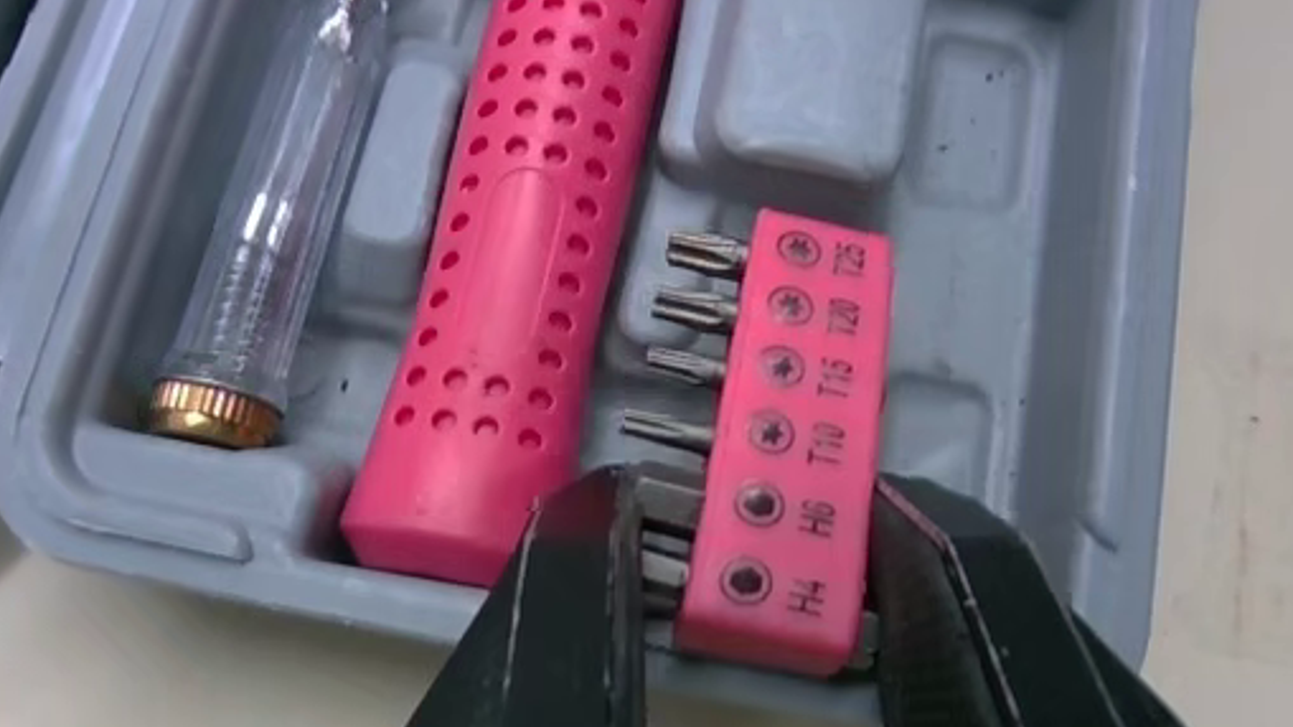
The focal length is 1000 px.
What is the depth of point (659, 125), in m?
0.123
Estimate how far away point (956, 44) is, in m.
0.135
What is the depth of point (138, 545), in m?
0.098
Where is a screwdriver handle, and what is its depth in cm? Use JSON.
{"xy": [478, 433], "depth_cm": 10.3}
